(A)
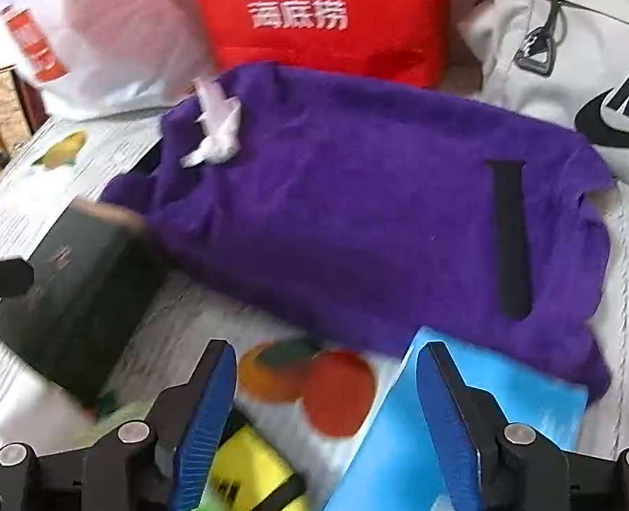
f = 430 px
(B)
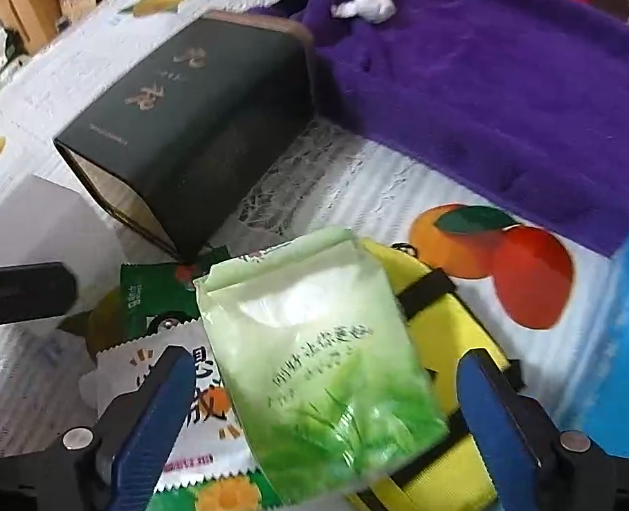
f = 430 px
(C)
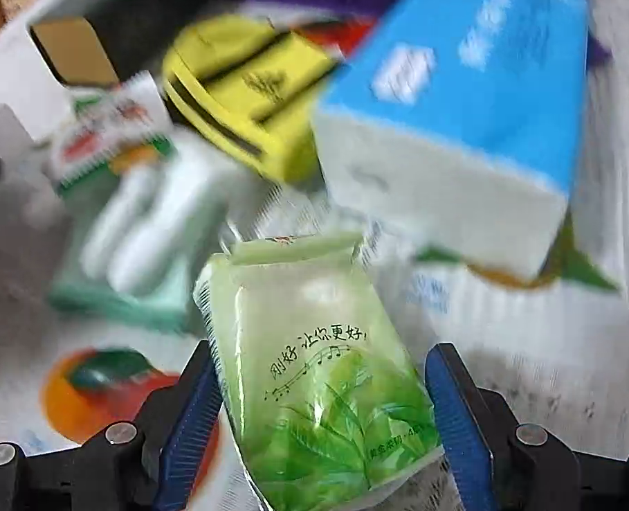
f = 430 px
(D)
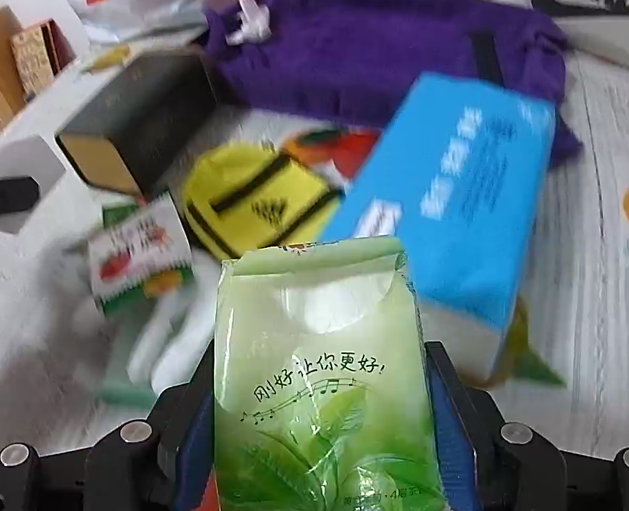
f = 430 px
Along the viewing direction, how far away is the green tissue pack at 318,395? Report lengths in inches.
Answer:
3.8 inches
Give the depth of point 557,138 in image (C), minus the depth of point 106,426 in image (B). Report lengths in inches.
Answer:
1.4 inches
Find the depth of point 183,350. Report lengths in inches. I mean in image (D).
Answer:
7.7 inches
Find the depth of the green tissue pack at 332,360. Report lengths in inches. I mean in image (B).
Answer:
4.7 inches
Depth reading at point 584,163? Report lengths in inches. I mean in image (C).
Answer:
6.8 inches
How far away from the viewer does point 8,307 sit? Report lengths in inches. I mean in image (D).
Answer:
10.3 inches
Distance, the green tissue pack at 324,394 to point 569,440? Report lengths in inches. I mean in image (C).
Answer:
3.5 inches
